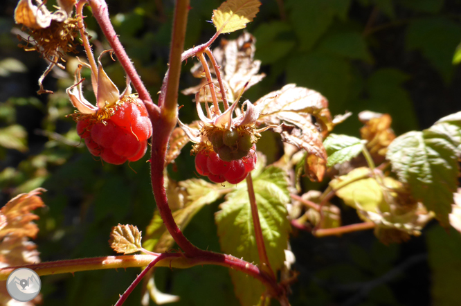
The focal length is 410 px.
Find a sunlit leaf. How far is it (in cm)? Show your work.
Location: (427, 169)
Opposite edges: (408, 132), (448, 224)
Size in pixels = √((448 − 408)² + (224 − 132)²) = 100 px
Physical size ≈ 2.4 cm
Depth = focal length × physical size / size in pixels = 410 × 2.4 / 100 = 9.8 cm
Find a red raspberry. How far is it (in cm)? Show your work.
Location: (118, 133)
Opposite edges: (86, 145), (151, 123)
Size in pixels = √((151 − 86)² + (145 − 123)²) = 69 px
Physical size ≈ 1.3 cm
Depth = focal length × physical size / size in pixels = 410 × 1.3 / 69 = 7.7 cm
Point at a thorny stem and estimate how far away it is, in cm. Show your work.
Location: (257, 228)
Opposite edges: (248, 174), (274, 277)
Size in pixels = √((274 − 248)² + (277 − 174)²) = 106 px
Physical size ≈ 2.5 cm
Depth = focal length × physical size / size in pixels = 410 × 2.5 / 106 = 9.7 cm
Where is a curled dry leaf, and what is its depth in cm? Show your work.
Location: (302, 121)
Opposite edges: (279, 90), (324, 174)
Size in pixels = √((324 − 279)² + (174 − 90)²) = 95 px
Physical size ≈ 2.3 cm
Depth = focal length × physical size / size in pixels = 410 × 2.3 / 95 = 9.9 cm
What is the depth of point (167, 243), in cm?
10.0
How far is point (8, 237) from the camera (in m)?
0.094
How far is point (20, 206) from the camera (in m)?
0.095
